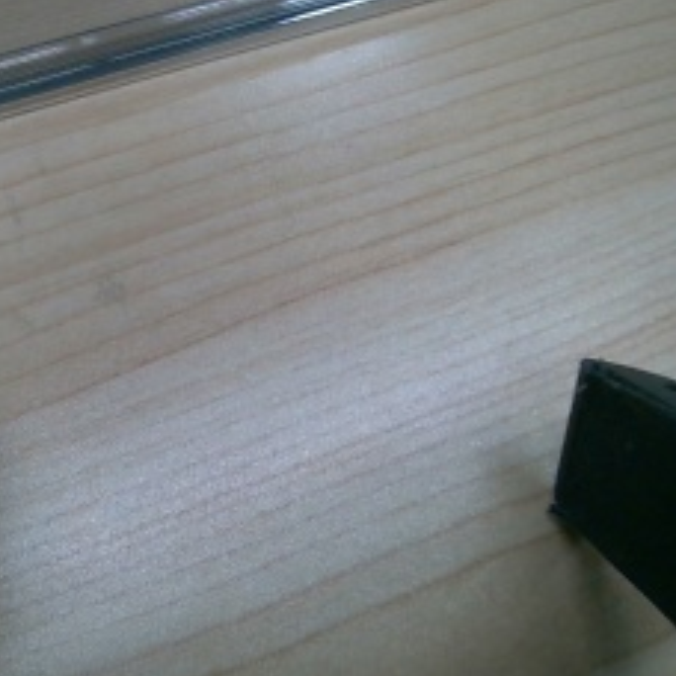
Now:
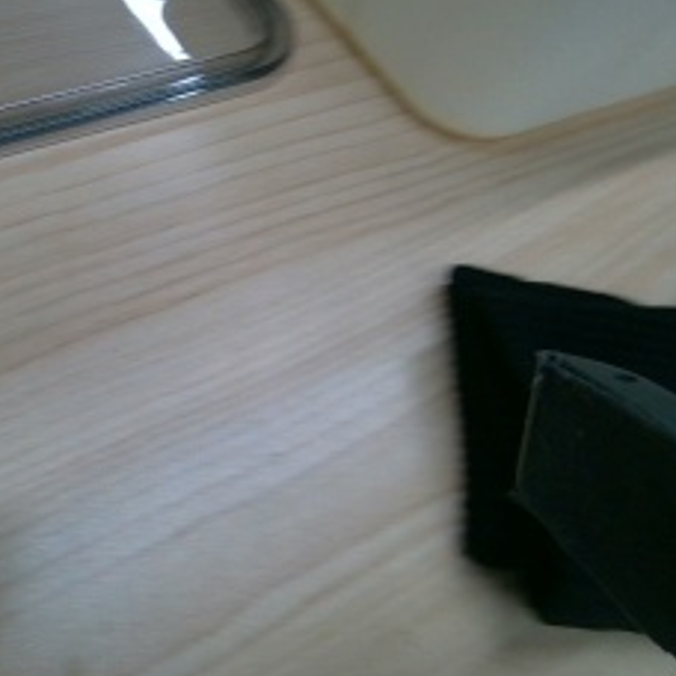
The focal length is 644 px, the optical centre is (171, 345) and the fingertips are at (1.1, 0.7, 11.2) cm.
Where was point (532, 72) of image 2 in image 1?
out of view
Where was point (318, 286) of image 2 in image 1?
[627, 232]
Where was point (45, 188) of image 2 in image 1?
[250, 103]
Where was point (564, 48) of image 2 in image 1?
out of view
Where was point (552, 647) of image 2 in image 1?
out of view
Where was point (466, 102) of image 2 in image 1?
out of view
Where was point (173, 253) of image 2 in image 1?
[421, 187]
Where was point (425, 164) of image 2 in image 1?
out of view
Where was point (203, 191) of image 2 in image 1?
[453, 106]
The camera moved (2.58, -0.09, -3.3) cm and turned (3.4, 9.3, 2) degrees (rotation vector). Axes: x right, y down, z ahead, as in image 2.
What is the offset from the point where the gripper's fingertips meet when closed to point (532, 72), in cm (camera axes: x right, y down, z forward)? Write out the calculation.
In image 1: out of view, so can't triangulate
Estimated depth: about 17.3 cm
Right of the camera = (x - centre x) * depth / focal length = (532 - 171) * 17.3 / 644 = 9.7 cm
Down from the camera = (y - centre y) * depth / focal length = (72 - 345) * 17.3 / 644 = -7.3 cm
Offset = (right, down, depth) - fingertips = (9.7, -7.3, 17.3) - (1.1, 0.7, 11.2) = (8.6, -8.0, 6.1) cm
Between the fingers? no
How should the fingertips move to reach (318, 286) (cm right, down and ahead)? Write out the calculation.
In image 1: (627, 232)
Lens distortion: small
Without the rotation = (627, 232) rotated by (-3.4, -9.3, -2) degrees = (479, 267)
Parallax in x = 479 - 318 = 161 px
Pixels from centre = 479 - 171 = 308 px
Depth = (focal length * move right - pixels from centre * move ahead) / parallax = (644 * 2.58 - 308 * (-3.3)) / 161 = (1661.52 - (-1016.4)) / 161 = 2677.92 / 161 = 16.6 cm
Right of the camera = (x - centre x) * depth / focal length = (318 - 171) * 16.6 / 644 = 3.8 cm
Down from the camera = (y - centre y) * depth / focal length = (286 - 345) * 16.6 / 644 = -1.5 cm
Offset = (right, down, depth) - fingertips = (3.8, -1.5, 16.6) - (1.1, 0.7, 11.2) = (2.7, -2.2, 5.4) cm
Between the fingers? no
